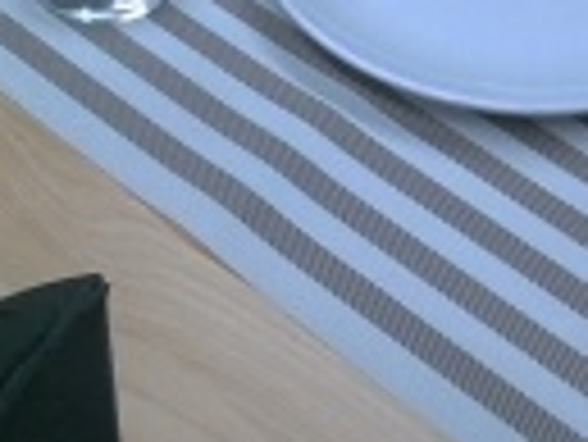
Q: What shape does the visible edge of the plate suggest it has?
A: Its curved edge suggests that it is round.
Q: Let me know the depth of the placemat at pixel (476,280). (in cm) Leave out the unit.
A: 31.2
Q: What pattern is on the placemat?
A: Light and dark stripes
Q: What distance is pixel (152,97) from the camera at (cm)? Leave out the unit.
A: 36.3
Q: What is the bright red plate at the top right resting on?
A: The plate is actually pale bluish-white, not red, and it rests on a placemat.
